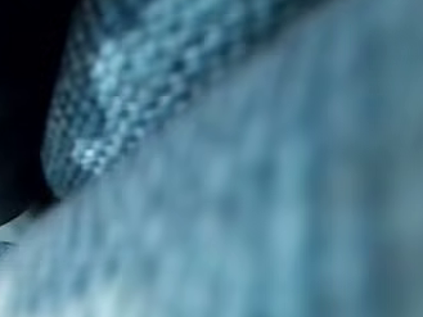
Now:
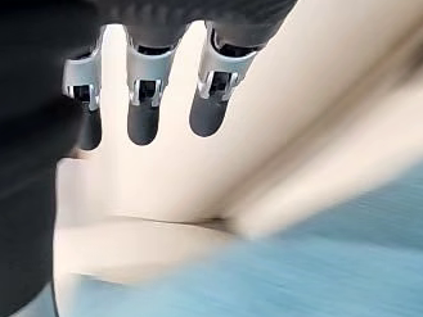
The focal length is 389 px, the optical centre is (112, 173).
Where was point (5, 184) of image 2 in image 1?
on the gripper
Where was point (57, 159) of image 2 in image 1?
on the gripper
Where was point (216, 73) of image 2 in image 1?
out of view
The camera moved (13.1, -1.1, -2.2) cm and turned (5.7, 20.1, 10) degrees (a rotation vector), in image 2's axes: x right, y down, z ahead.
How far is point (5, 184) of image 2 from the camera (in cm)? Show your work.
In image 1: it moves with the camera, so can't triangulate
Depth by eye ~ 6.0 cm
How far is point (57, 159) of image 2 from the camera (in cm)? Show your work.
In image 1: it moves with the camera, so can't triangulate
Depth by eye ~ 6.5 cm
